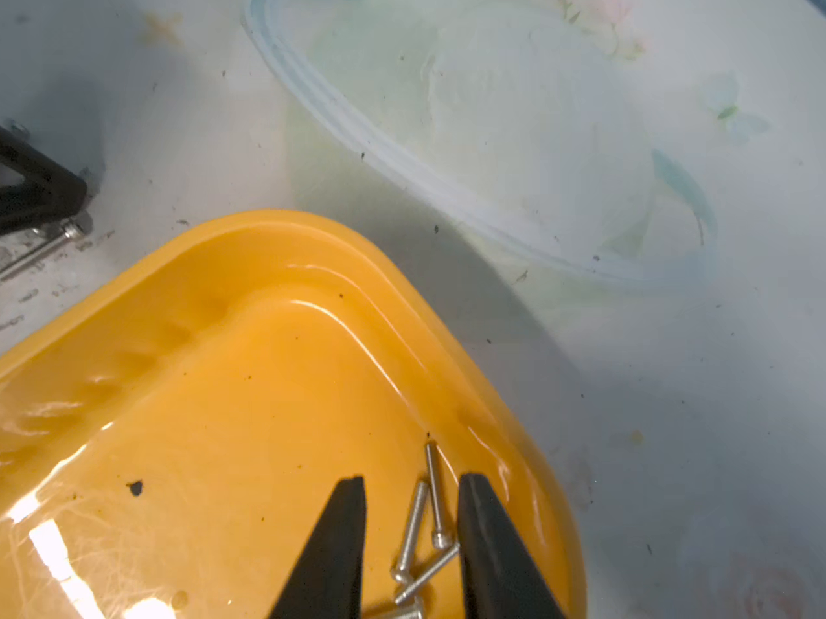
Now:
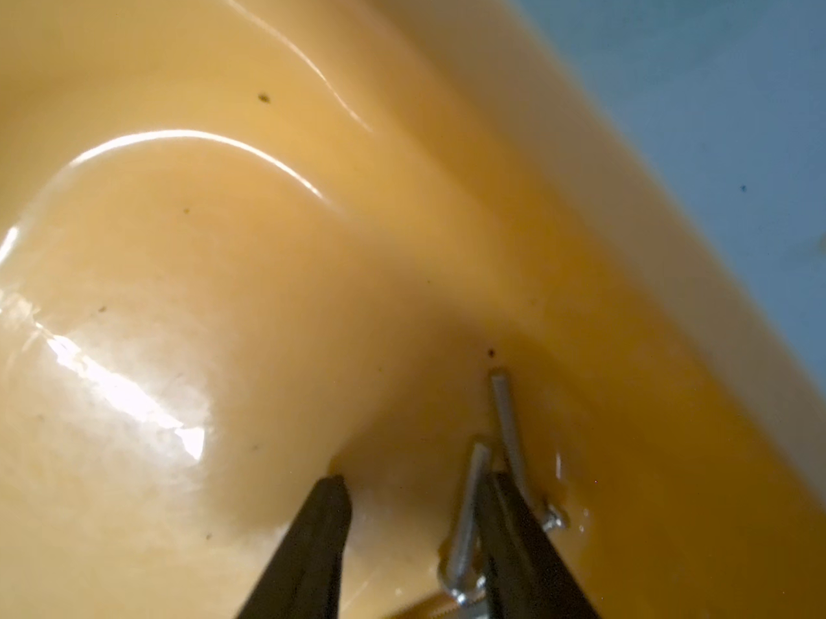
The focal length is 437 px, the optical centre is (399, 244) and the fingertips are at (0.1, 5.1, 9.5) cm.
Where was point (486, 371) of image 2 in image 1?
[425, 443]
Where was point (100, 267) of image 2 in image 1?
[250, 357]
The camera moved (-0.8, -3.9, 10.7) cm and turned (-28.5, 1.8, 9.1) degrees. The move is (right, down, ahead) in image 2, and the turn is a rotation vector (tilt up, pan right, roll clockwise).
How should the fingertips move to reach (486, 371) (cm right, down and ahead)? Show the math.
In image 1: (425, 443)
Lens distortion: small, but non-square pixels can throw off triangulation
Estimated depth ≈ 9.4 cm
Right of the camera ≈ 1.9 cm
Down from the camera ≈ 2.5 cm
From the fingertips = (right, down, depth) - fingertips = (1.9, 2.5, 9.4) - (0.1, 5.1, 9.5) = (1.8, -2.6, -0.1) cm
If I closed now, would that point be between the fingertips? no
